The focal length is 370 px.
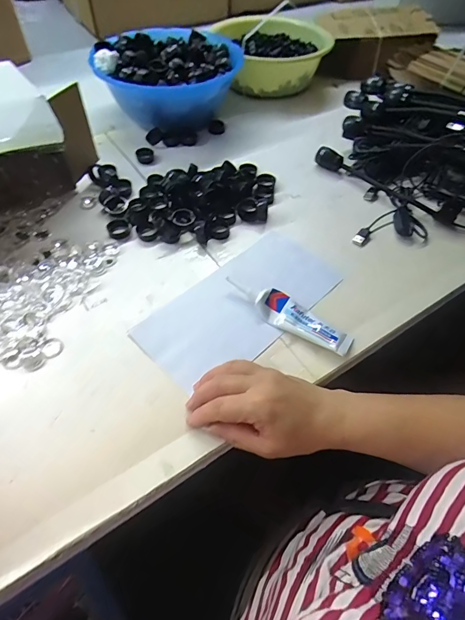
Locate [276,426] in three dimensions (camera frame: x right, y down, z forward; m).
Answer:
(0.036, 0.095, 0.305)

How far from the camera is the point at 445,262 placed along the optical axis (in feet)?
1.602

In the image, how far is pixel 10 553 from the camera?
0.904ft

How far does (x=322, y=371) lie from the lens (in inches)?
14.85

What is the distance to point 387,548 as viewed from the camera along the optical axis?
26.3 centimetres

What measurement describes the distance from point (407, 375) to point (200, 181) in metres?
0.647

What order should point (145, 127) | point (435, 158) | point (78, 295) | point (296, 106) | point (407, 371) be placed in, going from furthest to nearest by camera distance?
point (407, 371) > point (296, 106) > point (145, 127) > point (435, 158) > point (78, 295)

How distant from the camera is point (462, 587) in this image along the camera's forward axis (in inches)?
8.27

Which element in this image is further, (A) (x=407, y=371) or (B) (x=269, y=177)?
(A) (x=407, y=371)

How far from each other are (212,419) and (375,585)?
0.160 metres

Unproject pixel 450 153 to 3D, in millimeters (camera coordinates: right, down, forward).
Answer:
(308, -221, 526)

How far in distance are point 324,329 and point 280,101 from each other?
54.6 centimetres

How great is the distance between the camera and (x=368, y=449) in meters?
0.336

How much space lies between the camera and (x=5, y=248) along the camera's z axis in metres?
0.458

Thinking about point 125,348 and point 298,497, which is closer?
point 125,348

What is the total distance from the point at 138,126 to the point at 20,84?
210mm

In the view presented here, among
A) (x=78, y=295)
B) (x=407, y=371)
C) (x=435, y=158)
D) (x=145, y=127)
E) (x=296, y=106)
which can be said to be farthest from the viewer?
(x=407, y=371)

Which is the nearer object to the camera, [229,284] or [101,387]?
[101,387]

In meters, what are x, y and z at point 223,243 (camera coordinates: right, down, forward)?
(-0.011, -0.087, 0.488)

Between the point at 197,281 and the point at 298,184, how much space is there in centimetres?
23.2

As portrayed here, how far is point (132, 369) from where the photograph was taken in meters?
0.374

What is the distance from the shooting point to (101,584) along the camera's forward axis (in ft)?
1.530

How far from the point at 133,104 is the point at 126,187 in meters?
0.150
